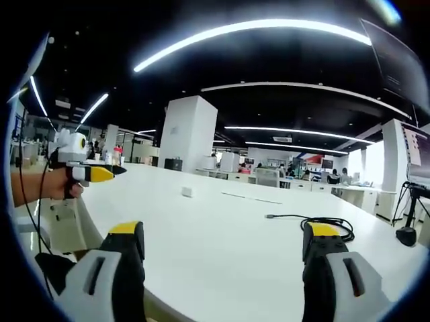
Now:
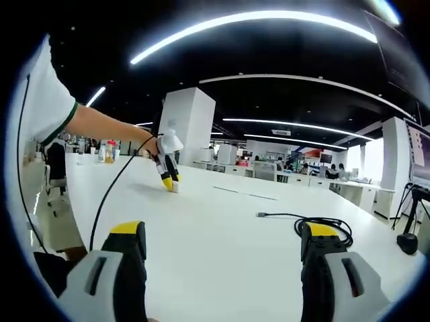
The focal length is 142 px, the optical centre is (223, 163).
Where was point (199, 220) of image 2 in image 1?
[214, 221]
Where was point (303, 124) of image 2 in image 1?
[304, 130]
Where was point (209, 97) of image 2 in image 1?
[212, 105]
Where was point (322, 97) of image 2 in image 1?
[323, 103]
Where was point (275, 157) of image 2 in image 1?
[277, 164]
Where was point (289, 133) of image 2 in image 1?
[290, 140]
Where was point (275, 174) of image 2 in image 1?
[277, 180]
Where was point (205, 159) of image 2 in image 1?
[208, 167]
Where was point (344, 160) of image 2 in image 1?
[345, 165]
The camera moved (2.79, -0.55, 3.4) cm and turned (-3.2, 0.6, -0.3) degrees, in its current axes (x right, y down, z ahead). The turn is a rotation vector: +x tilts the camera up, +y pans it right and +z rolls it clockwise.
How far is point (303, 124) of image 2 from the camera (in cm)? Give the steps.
In image 1: (304, 130)
Lens distortion: too large to triangulate
Depth by eye ≈ 441.7 cm
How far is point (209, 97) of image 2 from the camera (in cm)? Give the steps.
In image 1: (212, 105)
Lens distortion: too large to triangulate
Depth by eye ≈ 377.1 cm
